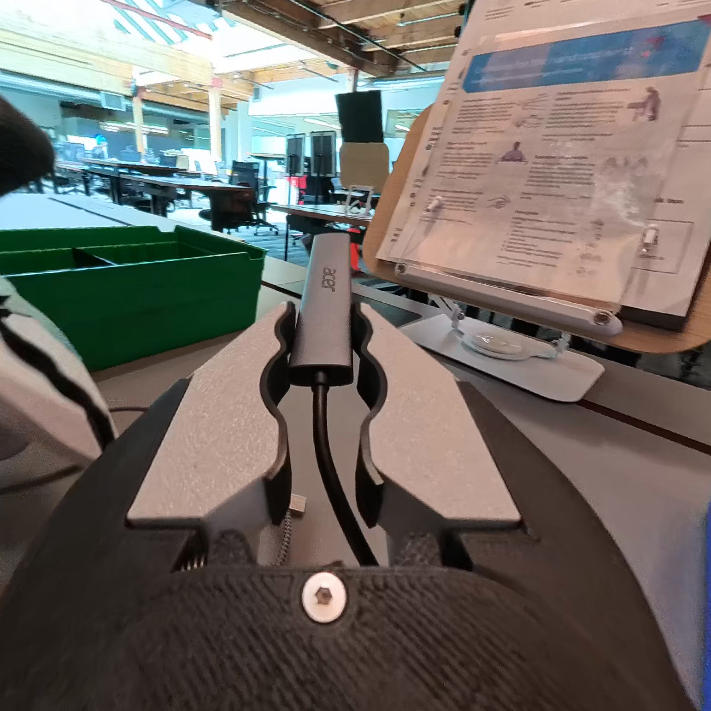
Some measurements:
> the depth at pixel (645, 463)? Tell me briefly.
Roughly 0.331 m.
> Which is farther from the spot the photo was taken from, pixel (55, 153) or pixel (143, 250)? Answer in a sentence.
Pixel (143, 250) is further.
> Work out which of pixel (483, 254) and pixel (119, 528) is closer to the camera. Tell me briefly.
Going with pixel (119, 528).
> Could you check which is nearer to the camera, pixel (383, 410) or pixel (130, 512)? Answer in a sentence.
It's pixel (130, 512).
